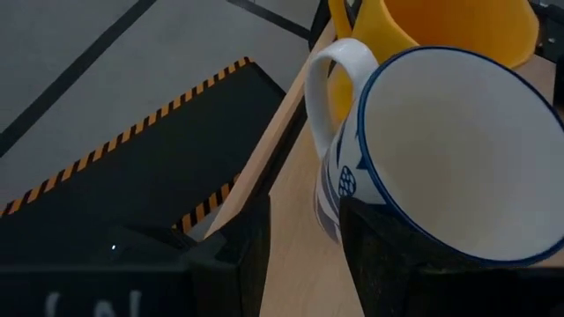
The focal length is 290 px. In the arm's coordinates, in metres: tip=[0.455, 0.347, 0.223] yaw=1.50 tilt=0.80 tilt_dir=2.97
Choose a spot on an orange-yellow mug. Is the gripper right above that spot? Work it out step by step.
Orange-yellow mug: pixel (486, 26)
Where the gripper would land: (288, 244)
Offset right in the image ≈ 0.107 m
Offset up in the image ≈ 0.111 m
Image right, in the arm's axes = (cos(yaw), sin(yaw)) = (cos(1.50), sin(1.50)) = (0.071, 0.997)
Image up, in the arm's axes = (-sin(yaw), cos(yaw)) = (-0.997, 0.071)
Move = offset right · image right + offset up · image up = 0.107 · (0.071, 0.997) + 0.111 · (-0.997, 0.071) = (-0.103, 0.115) m
Target = tip + move = (0.455, 0.347) + (-0.103, 0.115) = (0.352, 0.462) m
Length of the move = √((-0.103)² + 0.115²) = 0.154 m
Lined up (within 0.02 m)? 0.154 ≥ 0.02, so no
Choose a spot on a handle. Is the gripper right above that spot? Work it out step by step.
Handle: pixel (347, 51)
Where the gripper would land: (288, 244)
Offset right in the image ≈ 0.013 m
Offset up in the image ≈ 0.060 m
Image right, in the arm's axes = (cos(yaw), sin(yaw)) = (cos(1.50), sin(1.50)) = (0.071, 0.997)
Image up, in the arm's axes = (-sin(yaw), cos(yaw)) = (-0.997, 0.071)
Move = offset right · image right + offset up · image up = 0.013 · (0.071, 0.997) + 0.060 · (-0.997, 0.071) = (-0.059, 0.017) m
Target = tip + move = (0.455, 0.347) + (-0.059, 0.017) = (0.396, 0.364) m
Length of the move = √((-0.059)² + 0.017²) = 0.061 m
Lined up (within 0.02 m)? 0.061 ≥ 0.02, so no
